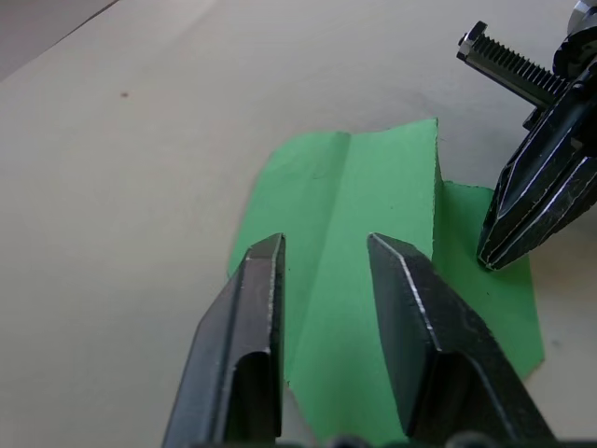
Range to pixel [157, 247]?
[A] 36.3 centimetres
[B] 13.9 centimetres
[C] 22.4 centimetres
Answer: [B]
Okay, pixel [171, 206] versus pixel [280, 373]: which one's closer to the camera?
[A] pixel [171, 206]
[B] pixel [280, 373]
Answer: [B]
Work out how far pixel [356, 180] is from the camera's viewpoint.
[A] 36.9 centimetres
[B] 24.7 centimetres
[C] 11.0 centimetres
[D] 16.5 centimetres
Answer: [D]
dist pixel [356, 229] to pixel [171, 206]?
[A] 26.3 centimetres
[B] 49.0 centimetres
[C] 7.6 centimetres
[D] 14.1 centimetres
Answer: [C]
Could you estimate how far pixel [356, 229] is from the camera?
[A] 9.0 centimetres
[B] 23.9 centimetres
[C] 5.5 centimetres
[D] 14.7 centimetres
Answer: [D]
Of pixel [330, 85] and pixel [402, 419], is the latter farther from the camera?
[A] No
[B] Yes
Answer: [A]
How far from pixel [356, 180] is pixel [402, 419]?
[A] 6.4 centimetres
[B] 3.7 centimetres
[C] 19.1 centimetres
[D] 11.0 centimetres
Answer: [D]
